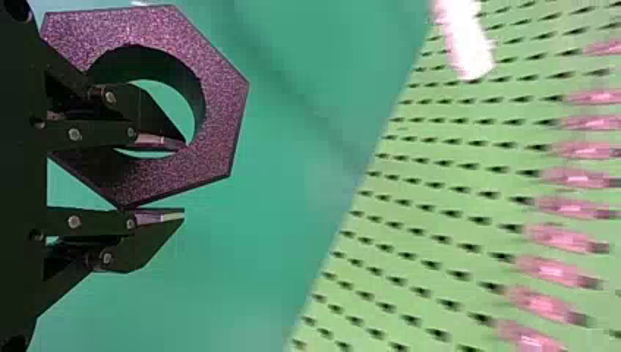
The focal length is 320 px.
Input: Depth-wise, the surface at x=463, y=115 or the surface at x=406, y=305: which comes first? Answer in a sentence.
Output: The surface at x=406, y=305 is the nearer one.
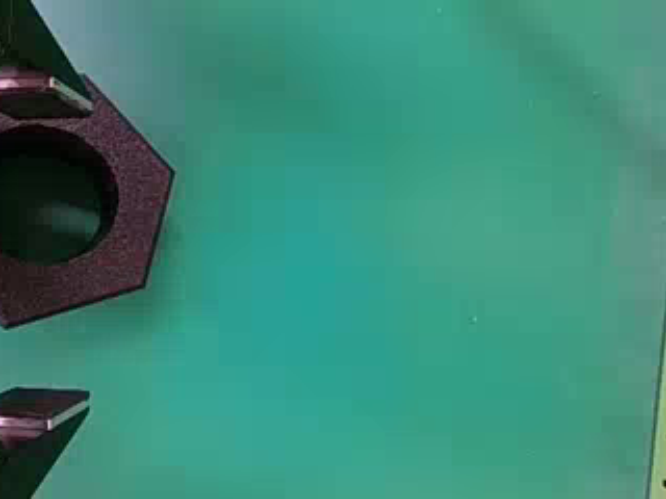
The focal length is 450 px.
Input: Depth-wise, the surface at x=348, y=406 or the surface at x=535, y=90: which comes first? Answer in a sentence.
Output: The surface at x=348, y=406 is the nearer one.
